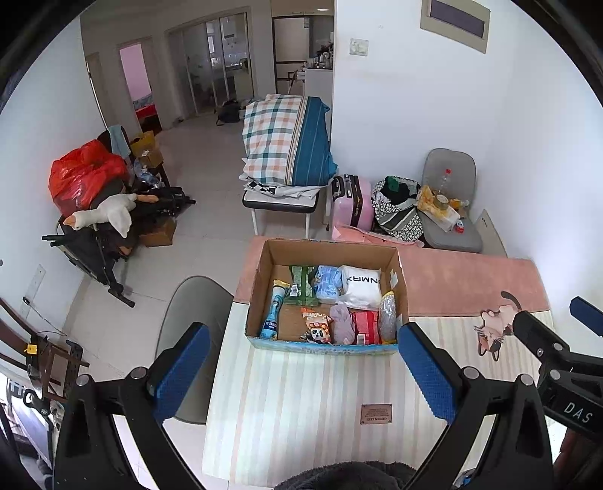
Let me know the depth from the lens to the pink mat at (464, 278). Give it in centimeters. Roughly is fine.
61 cm
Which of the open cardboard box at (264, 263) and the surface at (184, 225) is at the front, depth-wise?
the open cardboard box at (264, 263)
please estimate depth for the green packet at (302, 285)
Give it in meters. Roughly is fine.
0.55 m
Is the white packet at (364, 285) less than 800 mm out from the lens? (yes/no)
yes
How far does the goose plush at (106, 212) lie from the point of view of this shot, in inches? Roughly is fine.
41 in
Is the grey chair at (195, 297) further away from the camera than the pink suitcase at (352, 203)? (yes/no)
no
